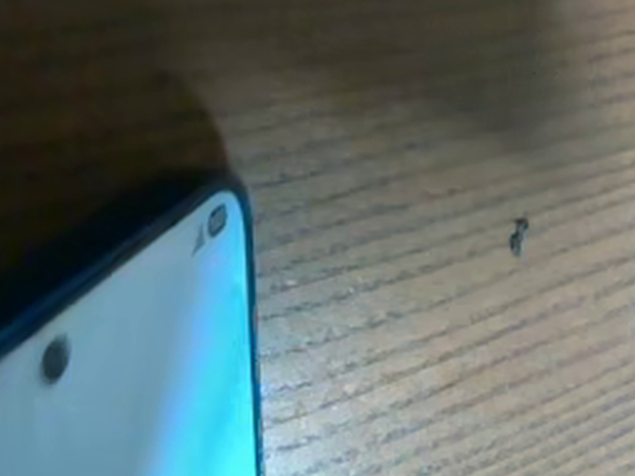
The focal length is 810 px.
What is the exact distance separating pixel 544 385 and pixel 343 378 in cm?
3.9

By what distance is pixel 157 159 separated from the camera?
9.4 centimetres

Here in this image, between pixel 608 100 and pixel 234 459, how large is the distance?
74 mm

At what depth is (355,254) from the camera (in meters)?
0.11

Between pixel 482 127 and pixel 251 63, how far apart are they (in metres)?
0.04

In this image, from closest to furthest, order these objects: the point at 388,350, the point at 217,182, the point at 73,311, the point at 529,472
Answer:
the point at 73,311, the point at 217,182, the point at 388,350, the point at 529,472

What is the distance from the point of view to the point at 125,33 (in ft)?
0.29

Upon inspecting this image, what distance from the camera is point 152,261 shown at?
0.08 meters

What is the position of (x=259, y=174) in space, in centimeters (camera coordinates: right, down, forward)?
(-0.7, -0.8, 10.0)

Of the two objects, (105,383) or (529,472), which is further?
(529,472)

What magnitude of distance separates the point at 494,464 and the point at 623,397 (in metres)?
0.03

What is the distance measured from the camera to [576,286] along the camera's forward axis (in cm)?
13.0

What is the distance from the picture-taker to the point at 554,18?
109 mm

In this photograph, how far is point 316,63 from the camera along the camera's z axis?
97 millimetres

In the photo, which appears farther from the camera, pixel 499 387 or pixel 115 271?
pixel 499 387

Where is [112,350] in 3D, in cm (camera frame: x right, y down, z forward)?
(-1.9, 1.0, 8.1)

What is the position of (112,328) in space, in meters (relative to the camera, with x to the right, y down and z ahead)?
(-0.019, 0.008, 0.080)

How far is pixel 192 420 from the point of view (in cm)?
9.2

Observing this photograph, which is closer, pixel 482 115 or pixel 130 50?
pixel 130 50

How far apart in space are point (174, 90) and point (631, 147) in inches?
2.91

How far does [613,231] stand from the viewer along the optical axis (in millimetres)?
129

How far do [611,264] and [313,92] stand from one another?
0.211 ft

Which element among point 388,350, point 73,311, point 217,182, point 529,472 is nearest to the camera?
point 73,311
